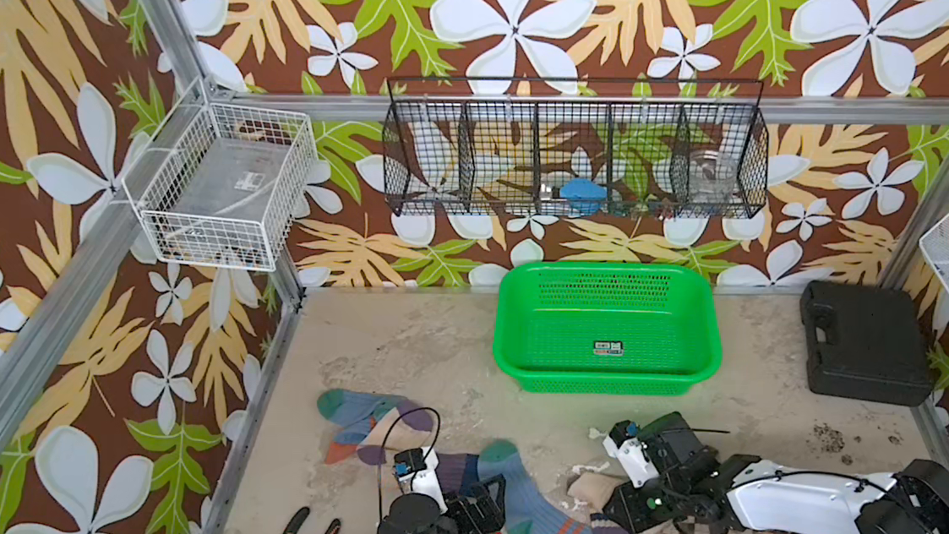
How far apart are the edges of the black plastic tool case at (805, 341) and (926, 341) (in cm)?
20.5
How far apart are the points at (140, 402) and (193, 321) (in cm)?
17.3
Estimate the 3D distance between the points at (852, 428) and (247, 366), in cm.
105.3
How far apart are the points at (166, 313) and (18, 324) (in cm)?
24.9
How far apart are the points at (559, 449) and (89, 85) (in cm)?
77.9
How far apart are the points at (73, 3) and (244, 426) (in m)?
0.648
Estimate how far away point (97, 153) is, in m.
0.738
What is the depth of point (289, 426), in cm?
103.5
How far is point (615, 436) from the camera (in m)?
0.872
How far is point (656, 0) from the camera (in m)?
0.841
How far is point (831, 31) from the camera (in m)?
0.874
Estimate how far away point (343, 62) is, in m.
0.908
